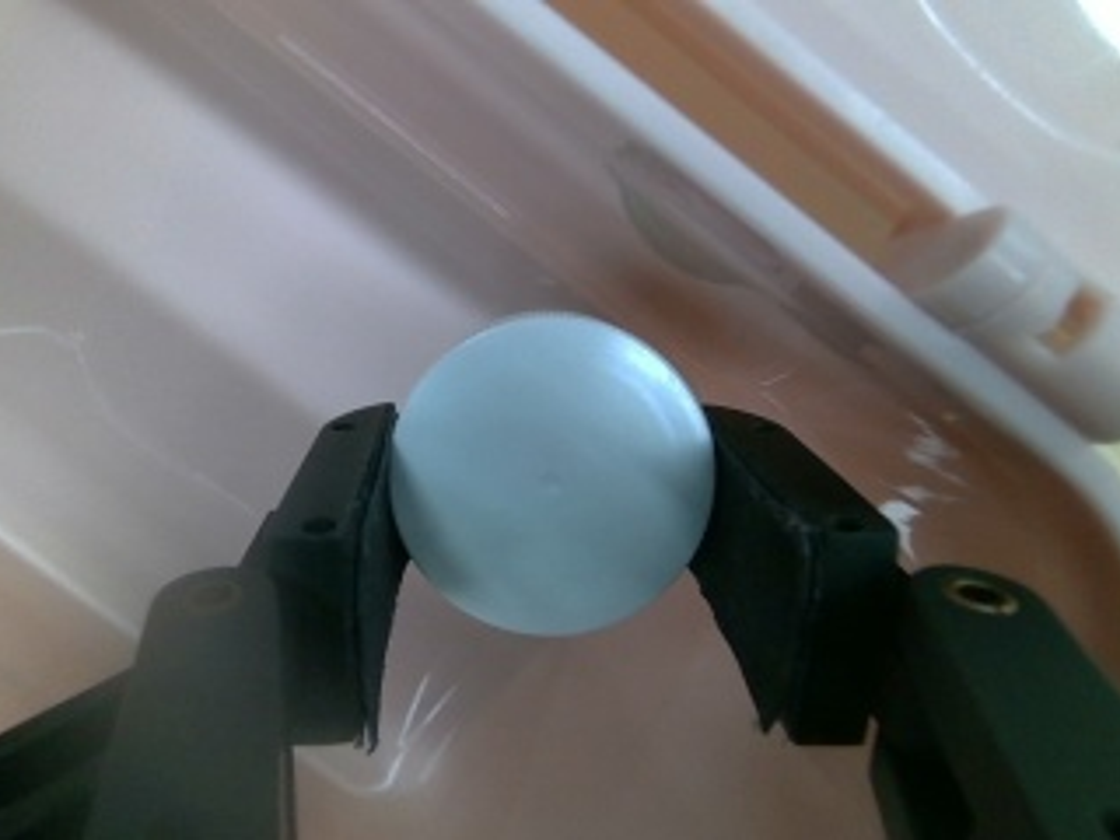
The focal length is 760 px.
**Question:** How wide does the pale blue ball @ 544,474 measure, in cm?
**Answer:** About 3.8 cm across.

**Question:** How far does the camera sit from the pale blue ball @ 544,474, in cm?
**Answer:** About 8.9 cm.

